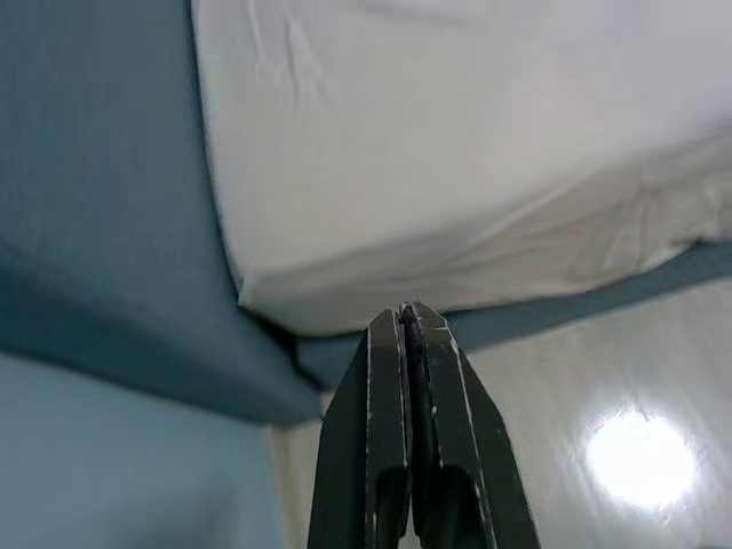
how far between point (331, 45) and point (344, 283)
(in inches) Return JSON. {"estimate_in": 13.0}
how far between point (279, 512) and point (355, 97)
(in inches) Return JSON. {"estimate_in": 25.0}
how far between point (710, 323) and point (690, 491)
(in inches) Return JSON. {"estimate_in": 10.4}
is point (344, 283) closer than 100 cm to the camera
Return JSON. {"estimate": true}
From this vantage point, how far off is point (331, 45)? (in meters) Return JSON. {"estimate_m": 0.604}
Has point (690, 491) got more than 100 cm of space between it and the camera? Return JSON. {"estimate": false}
